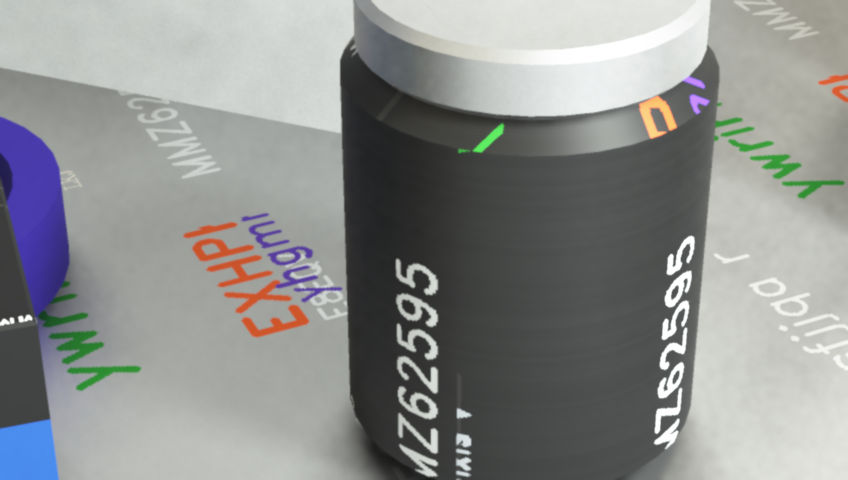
sensor-to-spot at pixel (339, 12) distance	533 mm
range the spot at pixel (4, 353) to the spot at pixel (152, 370)	109 mm
the spot at pixel (152, 370) camera depth	453 mm
the spot at pixel (83, 254) distance from viewpoint	498 mm
depth to the spot at pixel (549, 160)	360 mm
distance from camera to the spot at pixel (270, 370)	453 mm
the spot at pixel (4, 353) camera range	345 mm
